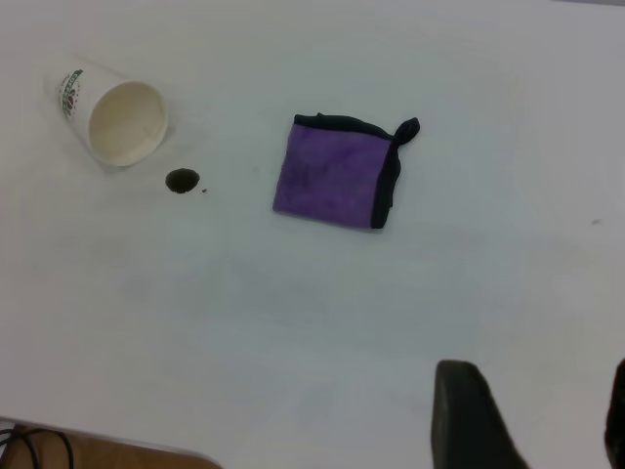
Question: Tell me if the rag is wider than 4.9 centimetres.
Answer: yes

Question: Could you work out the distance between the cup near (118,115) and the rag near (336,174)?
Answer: 23.1 centimetres

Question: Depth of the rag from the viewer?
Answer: 58.3 centimetres

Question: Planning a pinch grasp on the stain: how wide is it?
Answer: 3.0 centimetres

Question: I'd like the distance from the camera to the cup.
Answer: 60.9 centimetres

